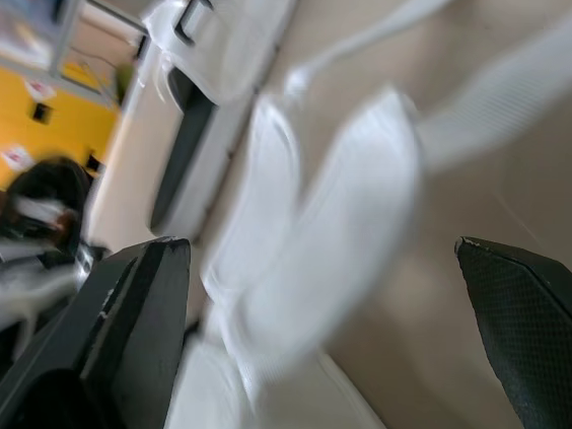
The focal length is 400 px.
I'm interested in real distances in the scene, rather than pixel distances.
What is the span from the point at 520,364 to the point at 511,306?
0.035 feet

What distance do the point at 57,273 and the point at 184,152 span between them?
0.425 ft

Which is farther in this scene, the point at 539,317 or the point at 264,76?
the point at 264,76

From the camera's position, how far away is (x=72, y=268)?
0.247 meters

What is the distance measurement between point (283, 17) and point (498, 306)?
270mm

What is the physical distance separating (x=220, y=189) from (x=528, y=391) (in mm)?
257

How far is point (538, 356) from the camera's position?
70mm

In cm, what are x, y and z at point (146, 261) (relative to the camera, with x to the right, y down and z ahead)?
(-2.7, 0.9, 7.6)

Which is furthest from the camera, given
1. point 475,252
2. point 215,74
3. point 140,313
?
point 215,74

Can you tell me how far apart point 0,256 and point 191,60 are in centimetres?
16.7

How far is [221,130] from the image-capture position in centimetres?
29.3

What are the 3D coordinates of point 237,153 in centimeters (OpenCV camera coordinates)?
(-3.7, -4.6, 30.2)

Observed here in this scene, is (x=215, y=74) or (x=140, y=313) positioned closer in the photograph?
(x=140, y=313)

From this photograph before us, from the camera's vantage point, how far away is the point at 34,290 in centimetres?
22.2

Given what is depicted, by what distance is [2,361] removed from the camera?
0.210m

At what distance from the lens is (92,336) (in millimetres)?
56

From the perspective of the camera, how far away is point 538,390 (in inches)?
2.76

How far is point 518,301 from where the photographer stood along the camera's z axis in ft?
0.245

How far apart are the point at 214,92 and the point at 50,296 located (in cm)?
16.8

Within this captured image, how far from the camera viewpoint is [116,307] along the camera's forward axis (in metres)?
0.062

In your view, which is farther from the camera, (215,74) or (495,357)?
(215,74)

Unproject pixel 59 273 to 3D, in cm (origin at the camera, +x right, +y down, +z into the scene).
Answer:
(-13.7, 3.6, 23.9)

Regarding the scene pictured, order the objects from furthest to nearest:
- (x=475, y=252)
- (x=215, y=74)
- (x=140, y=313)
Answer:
(x=215, y=74) > (x=475, y=252) > (x=140, y=313)
